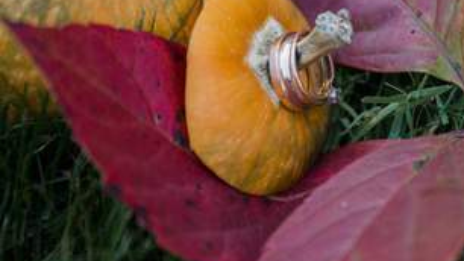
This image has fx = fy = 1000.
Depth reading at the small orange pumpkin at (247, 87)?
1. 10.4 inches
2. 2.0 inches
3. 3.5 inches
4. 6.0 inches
1.
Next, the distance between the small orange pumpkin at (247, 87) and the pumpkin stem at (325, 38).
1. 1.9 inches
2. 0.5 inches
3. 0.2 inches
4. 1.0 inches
4.
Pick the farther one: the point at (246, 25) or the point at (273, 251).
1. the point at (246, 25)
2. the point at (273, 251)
1.
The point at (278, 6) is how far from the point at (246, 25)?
0.7 inches
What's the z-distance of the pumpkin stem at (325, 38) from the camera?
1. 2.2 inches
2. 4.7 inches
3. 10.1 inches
3.
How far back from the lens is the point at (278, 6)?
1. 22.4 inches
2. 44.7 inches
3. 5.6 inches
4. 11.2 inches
4.
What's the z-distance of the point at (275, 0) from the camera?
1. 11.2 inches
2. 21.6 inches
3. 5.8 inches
1.
